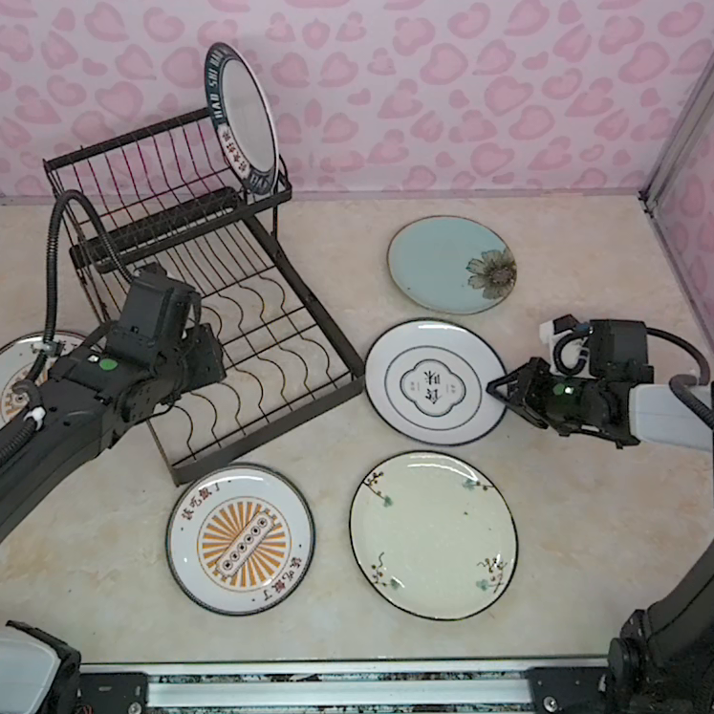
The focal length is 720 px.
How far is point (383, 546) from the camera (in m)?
0.85
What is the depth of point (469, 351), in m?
1.03
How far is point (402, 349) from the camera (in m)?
1.02
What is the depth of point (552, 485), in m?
0.91
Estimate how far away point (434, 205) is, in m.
1.23
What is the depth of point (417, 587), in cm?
82.3
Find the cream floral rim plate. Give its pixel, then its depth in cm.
(433, 535), 86.2 cm
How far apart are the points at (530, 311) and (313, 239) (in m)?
0.36
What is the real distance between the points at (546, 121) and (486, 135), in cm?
9.6
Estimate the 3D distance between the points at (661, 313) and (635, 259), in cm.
10.6
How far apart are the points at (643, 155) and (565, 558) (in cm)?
69.1
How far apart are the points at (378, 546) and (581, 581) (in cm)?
24.0
